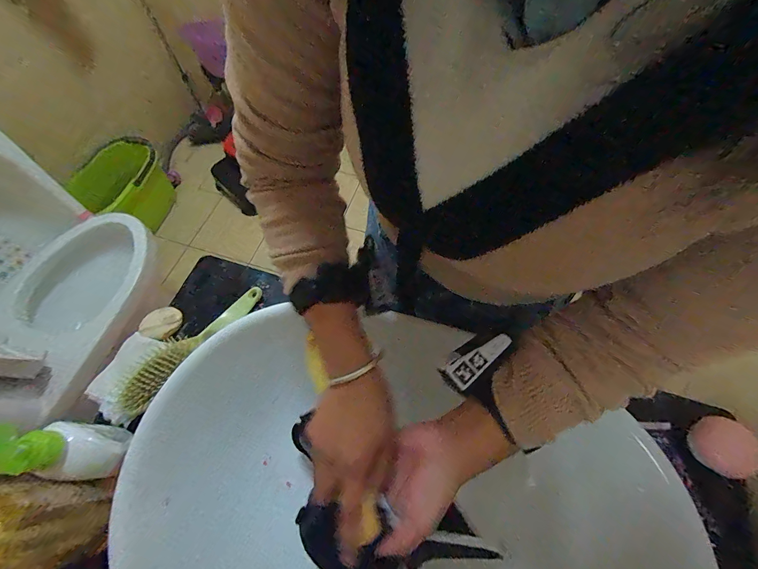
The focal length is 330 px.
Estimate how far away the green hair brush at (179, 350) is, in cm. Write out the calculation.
Opposite edges: (119, 412), (253, 287)
Real span across the line of sight ≈ 25.2 cm
Span in the image = √((253 − 119)² + (412 − 287)²) = 183 px
Distance = focal length × real span / span in the image = 330 × 25.2 / 183 = 45.4 cm
